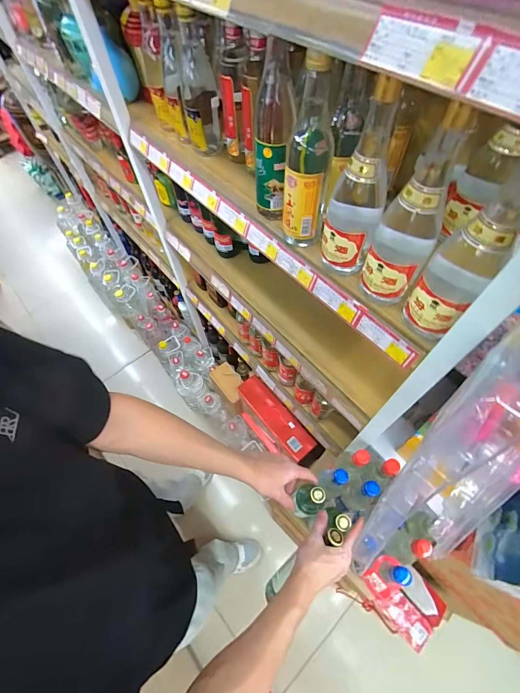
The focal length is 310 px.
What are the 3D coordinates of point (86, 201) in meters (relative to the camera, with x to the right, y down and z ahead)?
(-1.239, -1.036, 2.223)

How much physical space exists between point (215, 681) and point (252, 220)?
2.189 ft

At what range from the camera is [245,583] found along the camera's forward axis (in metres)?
1.253

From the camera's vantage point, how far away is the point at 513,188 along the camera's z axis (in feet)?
0.932

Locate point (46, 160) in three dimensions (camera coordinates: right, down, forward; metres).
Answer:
(-1.436, -1.251, 2.096)

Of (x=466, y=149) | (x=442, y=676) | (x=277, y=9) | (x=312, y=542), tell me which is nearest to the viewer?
(x=277, y=9)

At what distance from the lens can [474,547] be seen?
0.618m

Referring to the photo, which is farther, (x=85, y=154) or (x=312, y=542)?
(x=85, y=154)

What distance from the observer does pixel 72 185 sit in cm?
221.4

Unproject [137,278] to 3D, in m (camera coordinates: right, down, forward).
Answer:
(-0.711, -0.394, 1.802)

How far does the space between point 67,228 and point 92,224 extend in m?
0.200

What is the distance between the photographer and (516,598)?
1.870 feet

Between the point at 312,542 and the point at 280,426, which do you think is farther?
the point at 280,426

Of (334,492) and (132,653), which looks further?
(334,492)

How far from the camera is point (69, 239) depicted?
80.35 inches

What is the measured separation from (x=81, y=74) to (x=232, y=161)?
62.2 centimetres

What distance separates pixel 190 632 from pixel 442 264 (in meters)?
0.738

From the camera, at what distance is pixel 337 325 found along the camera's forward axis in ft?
2.537

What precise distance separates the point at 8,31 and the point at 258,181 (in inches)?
53.60

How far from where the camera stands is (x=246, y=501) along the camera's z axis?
1520mm

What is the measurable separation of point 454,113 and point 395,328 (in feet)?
0.784

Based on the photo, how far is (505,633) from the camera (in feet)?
2.335

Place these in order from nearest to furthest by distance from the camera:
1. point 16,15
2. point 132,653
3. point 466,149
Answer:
point 132,653, point 466,149, point 16,15
